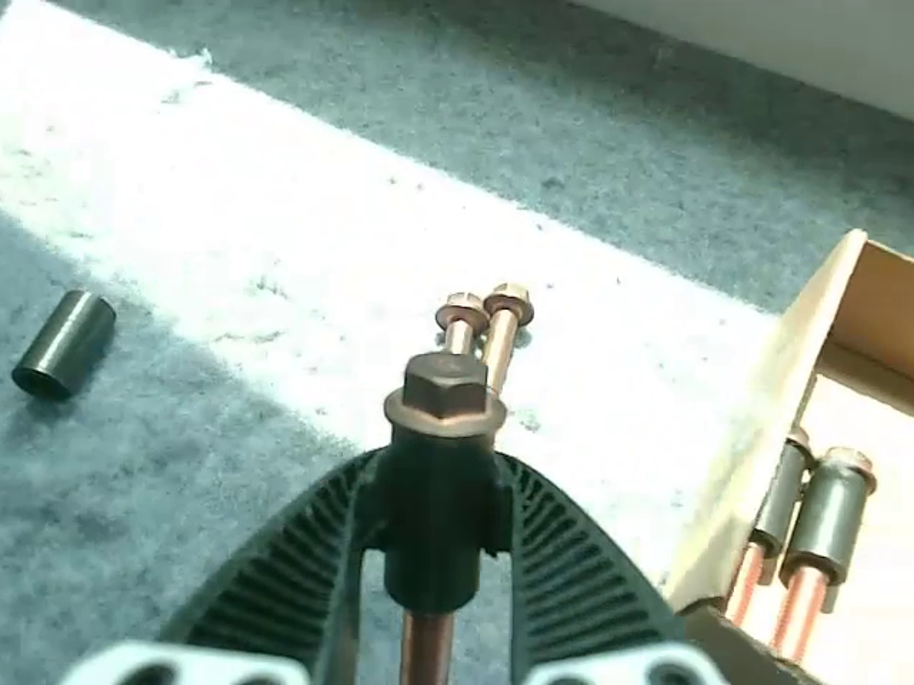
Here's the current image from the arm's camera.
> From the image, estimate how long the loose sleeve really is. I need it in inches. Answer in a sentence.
At full length, the loose sleeve measures close to 1.5 inches.
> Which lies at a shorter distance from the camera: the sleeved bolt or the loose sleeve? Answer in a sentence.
Comparing the sleeved bolt and the loose sleeve, the smaller distance from the camera belongs to the sleeved bolt.
